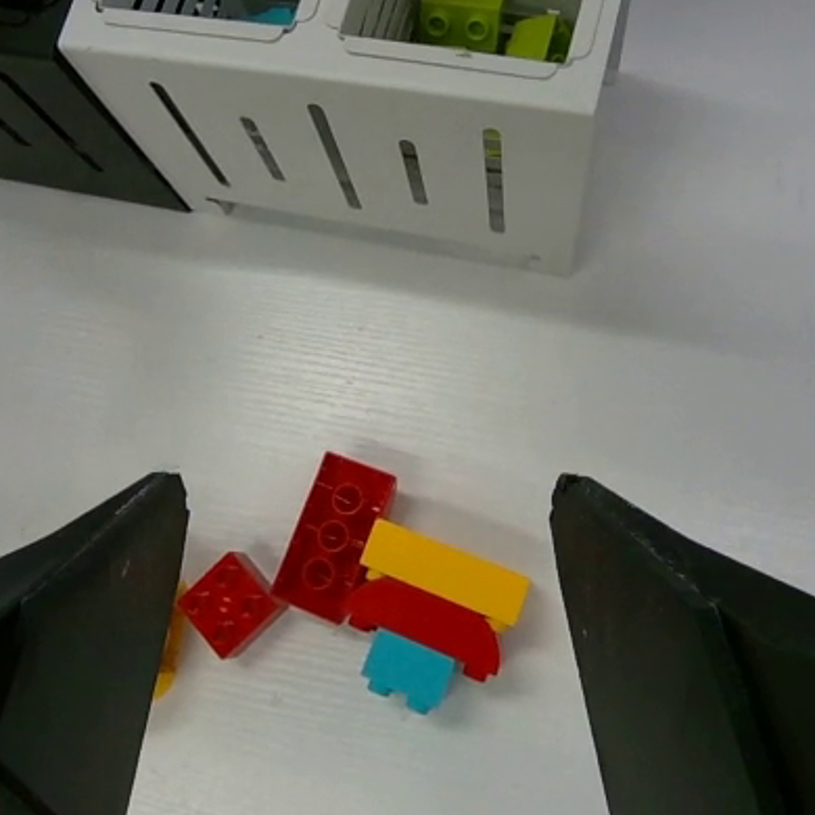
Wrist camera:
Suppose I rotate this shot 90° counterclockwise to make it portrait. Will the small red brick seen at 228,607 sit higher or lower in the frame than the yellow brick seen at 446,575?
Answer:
lower
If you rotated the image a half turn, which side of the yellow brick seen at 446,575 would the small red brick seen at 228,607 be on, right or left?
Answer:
right
